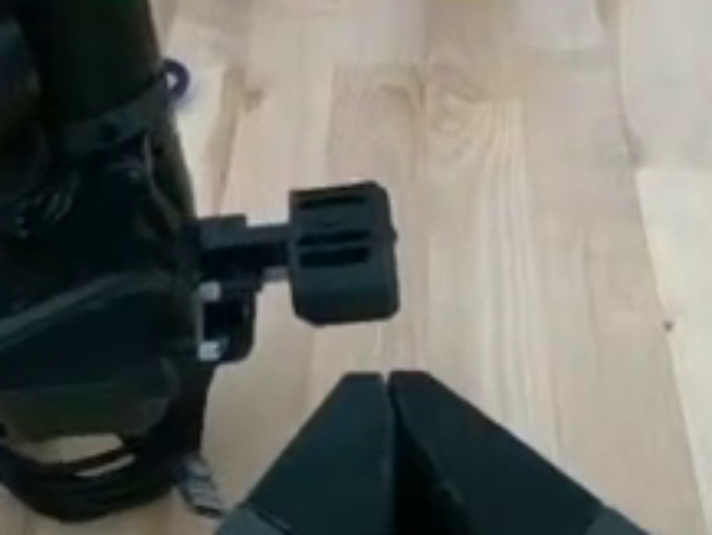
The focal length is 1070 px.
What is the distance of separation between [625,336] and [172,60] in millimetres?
272

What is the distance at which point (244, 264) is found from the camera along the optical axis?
13.25 inches

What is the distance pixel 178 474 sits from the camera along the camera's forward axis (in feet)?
1.243

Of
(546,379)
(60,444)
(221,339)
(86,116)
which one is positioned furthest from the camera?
(546,379)

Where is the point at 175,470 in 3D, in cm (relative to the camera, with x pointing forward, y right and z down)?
(37.8, -6.5, 7.3)

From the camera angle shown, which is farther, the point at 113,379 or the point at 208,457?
the point at 208,457

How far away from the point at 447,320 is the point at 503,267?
0.123ft

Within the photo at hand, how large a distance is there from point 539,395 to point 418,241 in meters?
0.092

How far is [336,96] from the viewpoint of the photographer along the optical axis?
1.759ft

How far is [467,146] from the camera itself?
50.6 centimetres

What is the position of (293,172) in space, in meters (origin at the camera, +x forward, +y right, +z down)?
(0.499, -0.030, -0.045)

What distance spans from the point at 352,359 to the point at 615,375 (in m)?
0.101

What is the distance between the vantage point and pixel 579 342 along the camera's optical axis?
424 millimetres

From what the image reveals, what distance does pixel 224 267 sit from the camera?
335mm

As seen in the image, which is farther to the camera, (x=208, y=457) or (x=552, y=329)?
(x=552, y=329)

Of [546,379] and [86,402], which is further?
[546,379]

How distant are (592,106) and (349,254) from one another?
235 mm

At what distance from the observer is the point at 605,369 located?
41.5cm

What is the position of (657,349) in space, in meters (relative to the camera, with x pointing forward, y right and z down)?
(0.421, 0.116, 0.032)

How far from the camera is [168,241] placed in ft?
0.951

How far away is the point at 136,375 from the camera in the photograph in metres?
0.277

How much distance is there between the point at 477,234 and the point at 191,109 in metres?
0.166

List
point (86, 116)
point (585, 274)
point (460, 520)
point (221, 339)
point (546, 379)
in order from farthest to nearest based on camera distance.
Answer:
point (585, 274) → point (546, 379) → point (221, 339) → point (86, 116) → point (460, 520)
